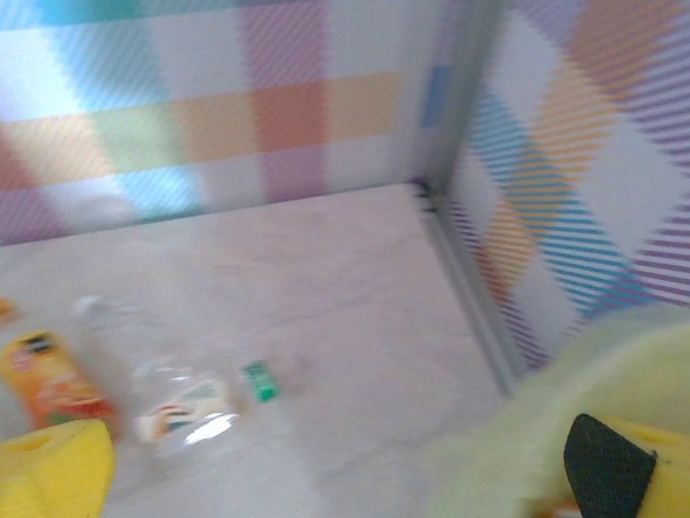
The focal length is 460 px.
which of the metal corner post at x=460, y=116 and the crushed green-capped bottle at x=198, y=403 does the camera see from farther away the metal corner post
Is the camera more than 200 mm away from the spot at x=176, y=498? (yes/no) yes
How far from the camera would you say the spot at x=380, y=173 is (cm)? 66.2 cm
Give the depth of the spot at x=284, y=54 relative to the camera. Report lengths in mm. 488 mm
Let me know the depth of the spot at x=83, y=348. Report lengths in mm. 491 mm
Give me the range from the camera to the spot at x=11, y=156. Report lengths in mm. 493 mm
